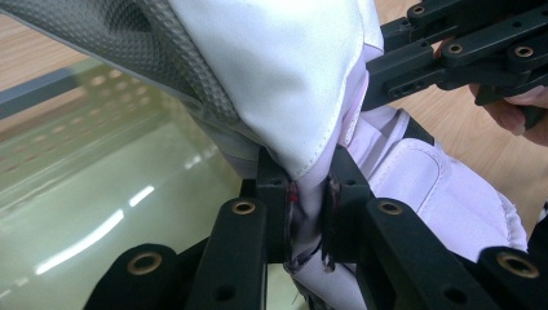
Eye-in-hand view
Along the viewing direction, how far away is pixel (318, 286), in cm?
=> The camera is 9 cm from pixel (318, 286).
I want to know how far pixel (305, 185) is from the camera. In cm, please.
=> Around 9 cm.
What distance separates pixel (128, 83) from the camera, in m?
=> I'd estimate 0.25 m.
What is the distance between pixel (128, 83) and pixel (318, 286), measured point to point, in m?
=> Around 0.25 m.
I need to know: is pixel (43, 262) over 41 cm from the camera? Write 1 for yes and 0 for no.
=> 0
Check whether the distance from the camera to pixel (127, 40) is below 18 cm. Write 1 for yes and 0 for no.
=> 1
